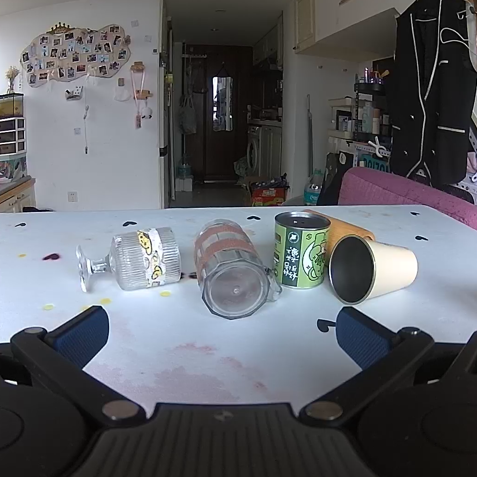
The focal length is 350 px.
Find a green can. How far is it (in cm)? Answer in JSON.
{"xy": [301, 234], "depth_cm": 40.9}
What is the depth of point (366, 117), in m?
1.66
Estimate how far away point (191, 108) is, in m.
4.26
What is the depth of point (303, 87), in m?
2.46
